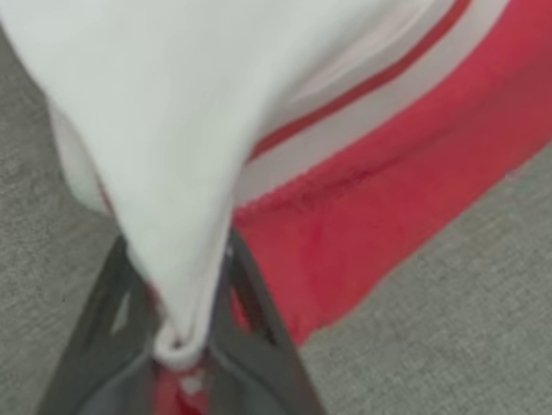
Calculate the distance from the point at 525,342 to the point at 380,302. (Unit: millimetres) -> 38 millimeters
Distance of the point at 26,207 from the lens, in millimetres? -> 150 millimeters
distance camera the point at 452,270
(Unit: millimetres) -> 174 millimeters
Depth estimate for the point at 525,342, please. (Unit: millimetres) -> 178 millimeters
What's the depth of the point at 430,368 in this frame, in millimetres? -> 171 millimeters
